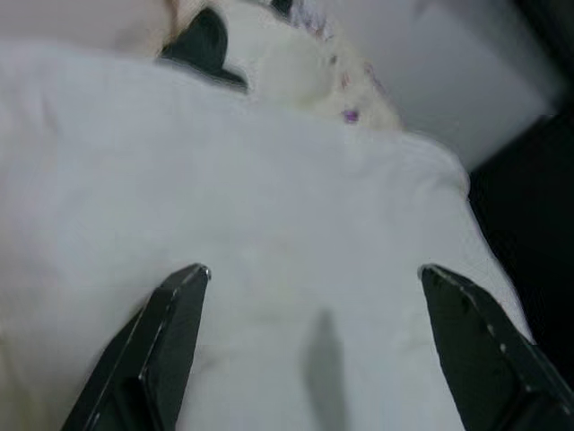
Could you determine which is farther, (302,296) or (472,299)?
(302,296)

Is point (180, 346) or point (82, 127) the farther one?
point (82, 127)

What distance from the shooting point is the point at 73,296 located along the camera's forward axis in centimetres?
10.8

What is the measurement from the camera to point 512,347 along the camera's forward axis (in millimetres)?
73

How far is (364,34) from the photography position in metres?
0.846

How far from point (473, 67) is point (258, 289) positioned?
0.940m

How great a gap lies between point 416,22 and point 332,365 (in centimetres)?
89.3

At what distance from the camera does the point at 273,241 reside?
173mm

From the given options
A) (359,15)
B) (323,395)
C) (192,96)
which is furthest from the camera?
(359,15)

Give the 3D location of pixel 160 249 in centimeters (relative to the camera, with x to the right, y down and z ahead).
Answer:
(-4.7, 1.3, 13.4)

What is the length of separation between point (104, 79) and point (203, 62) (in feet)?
0.538

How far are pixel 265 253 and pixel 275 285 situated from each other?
0.051 ft

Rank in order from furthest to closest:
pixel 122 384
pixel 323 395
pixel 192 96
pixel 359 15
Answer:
pixel 359 15
pixel 192 96
pixel 323 395
pixel 122 384

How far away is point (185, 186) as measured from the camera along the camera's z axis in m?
0.160

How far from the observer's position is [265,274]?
0.157 metres

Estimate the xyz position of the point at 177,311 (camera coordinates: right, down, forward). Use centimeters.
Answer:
(-2.6, 2.2, 8.4)

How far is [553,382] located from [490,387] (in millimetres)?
13

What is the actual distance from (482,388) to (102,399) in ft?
0.248

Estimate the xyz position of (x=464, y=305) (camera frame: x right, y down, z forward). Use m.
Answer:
(0.043, 0.023, 0.089)

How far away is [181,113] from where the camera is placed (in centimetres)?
18.5

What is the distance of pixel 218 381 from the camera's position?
0.117 m

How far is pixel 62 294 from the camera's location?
0.352 feet

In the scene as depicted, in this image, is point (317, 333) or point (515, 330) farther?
point (317, 333)
